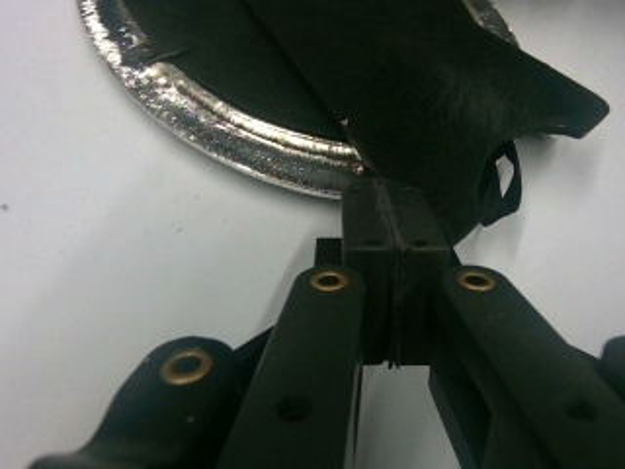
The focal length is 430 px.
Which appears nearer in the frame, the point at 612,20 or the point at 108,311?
the point at 108,311

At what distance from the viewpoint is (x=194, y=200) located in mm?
119

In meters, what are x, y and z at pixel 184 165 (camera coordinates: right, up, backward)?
(-0.036, 0.020, -0.124)

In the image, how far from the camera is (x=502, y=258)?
11.0cm

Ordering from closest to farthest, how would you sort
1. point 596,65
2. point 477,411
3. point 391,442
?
point 477,411 → point 391,442 → point 596,65

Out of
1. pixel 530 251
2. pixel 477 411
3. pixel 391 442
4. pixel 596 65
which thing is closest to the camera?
pixel 477 411

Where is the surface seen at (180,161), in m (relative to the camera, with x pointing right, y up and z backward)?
(-0.037, 0.021, -0.124)

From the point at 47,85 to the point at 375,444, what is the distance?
0.140m

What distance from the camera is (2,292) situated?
10.7 centimetres

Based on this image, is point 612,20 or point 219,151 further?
point 612,20

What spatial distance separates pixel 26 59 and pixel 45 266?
76 mm

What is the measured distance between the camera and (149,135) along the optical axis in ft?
0.422

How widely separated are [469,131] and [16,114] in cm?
12.9

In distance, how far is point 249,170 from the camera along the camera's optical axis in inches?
4.37

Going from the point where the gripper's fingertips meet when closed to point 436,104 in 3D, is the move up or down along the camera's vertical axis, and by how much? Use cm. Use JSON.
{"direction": "up", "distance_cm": 2.9}

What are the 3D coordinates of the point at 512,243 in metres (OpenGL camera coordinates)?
(0.055, -0.002, -0.112)

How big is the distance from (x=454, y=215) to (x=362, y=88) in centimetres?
4.4

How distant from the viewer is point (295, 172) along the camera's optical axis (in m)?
0.106

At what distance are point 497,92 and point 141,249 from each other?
0.326ft

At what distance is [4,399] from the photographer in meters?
0.096

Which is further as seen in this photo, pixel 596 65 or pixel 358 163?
pixel 596 65

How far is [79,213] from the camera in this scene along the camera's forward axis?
0.383 ft

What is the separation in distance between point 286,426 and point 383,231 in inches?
1.65

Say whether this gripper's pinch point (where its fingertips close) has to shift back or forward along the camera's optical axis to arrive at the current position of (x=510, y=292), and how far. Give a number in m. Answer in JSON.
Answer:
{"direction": "back", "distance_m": 0.044}

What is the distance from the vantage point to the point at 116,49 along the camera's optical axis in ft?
0.414

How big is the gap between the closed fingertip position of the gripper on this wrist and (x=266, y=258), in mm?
29

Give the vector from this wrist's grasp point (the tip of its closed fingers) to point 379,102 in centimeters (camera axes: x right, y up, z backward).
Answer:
(0.3, 3.0, -0.2)
